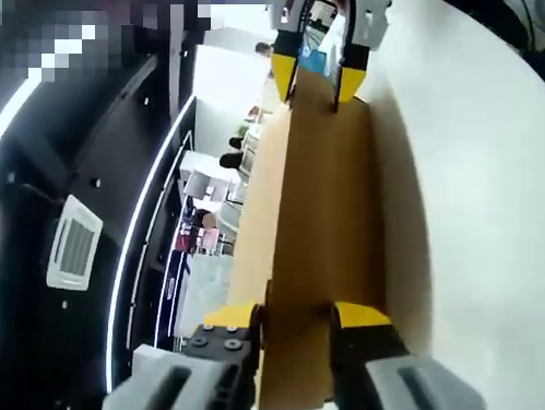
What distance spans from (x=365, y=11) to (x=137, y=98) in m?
3.868

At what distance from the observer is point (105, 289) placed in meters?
2.747

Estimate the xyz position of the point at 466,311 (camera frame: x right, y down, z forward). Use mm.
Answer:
(99, 56, 78)

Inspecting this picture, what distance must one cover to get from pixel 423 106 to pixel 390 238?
0.366 feet

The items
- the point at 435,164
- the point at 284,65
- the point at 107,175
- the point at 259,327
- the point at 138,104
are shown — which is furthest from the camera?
the point at 138,104

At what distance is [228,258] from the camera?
119.3 cm

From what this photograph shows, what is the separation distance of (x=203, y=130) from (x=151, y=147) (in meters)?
2.002

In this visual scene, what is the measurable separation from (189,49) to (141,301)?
5.426 m

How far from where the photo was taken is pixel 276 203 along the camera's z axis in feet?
0.479

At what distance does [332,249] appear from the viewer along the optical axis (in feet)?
0.461

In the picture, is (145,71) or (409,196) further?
(145,71)

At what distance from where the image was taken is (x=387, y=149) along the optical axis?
0.187 meters

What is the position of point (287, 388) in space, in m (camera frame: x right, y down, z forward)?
(0.006, 0.101, 0.097)

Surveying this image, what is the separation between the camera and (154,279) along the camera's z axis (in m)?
4.809

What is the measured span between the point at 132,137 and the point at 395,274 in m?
3.962

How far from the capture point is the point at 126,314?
3451mm

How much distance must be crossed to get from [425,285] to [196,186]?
365.5cm

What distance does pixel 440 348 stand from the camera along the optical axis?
8.4 centimetres

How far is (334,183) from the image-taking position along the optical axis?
16.3cm

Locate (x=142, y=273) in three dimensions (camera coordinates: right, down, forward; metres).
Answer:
(-2.783, 1.445, 4.178)

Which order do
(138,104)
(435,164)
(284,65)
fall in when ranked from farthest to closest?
(138,104) > (284,65) > (435,164)

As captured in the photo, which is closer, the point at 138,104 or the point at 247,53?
the point at 138,104

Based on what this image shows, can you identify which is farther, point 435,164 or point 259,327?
point 435,164
